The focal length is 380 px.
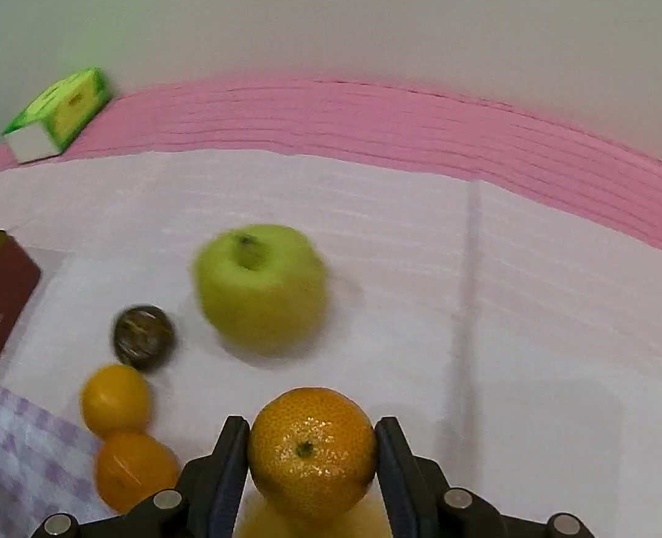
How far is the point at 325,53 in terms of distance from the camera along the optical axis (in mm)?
360

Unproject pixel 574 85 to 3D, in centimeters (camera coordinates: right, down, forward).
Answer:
(24.9, -20.1, 29.9)

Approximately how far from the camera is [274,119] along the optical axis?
340 mm

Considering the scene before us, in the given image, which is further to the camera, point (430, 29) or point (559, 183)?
point (430, 29)

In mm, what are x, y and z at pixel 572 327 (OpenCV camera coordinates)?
(149, 30, 197)

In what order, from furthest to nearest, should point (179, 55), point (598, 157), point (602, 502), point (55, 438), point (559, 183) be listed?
point (179, 55) > point (598, 157) > point (559, 183) > point (55, 438) > point (602, 502)

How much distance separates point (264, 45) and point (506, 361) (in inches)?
15.14

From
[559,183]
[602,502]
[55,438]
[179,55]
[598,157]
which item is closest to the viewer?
[602,502]

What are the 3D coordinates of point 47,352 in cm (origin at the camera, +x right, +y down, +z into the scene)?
(-19.1, 4.8, 19.9)

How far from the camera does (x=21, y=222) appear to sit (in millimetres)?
292

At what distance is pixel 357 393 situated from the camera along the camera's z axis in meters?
0.180

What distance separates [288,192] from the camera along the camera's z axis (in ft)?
0.893

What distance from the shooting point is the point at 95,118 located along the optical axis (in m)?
0.408

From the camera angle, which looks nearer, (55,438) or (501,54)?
(55,438)

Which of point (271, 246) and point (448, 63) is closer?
point (271, 246)

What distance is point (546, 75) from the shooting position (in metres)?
0.306

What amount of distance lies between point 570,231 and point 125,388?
30.8cm

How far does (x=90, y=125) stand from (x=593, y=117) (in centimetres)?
59.2

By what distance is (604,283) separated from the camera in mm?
217

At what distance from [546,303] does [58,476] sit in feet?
1.012

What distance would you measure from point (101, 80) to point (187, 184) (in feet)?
1.004

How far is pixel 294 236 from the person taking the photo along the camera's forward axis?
0.172 metres

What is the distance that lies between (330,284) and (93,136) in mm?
368
